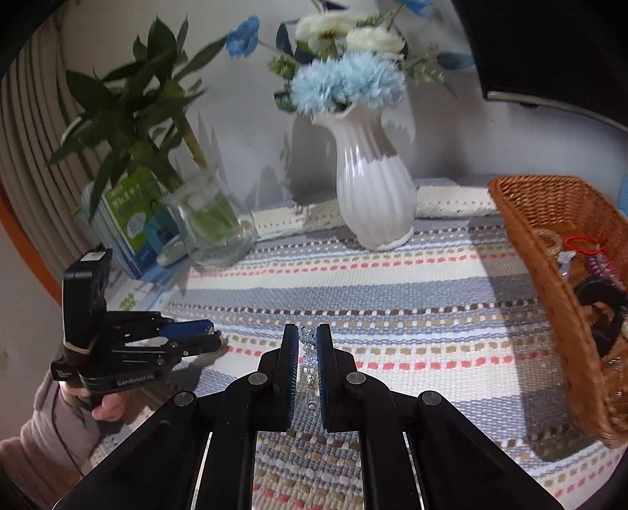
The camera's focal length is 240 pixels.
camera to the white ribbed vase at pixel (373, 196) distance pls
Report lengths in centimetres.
23.4cm, roughly.
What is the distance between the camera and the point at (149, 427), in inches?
Looks like 1.9in.
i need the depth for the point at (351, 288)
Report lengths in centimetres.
Maybe 25.8cm.
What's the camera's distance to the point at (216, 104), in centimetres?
Maybe 37.2cm.
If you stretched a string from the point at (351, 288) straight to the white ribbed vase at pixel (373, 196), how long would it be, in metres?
It comes to 0.099m.
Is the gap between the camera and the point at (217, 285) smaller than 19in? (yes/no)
Yes
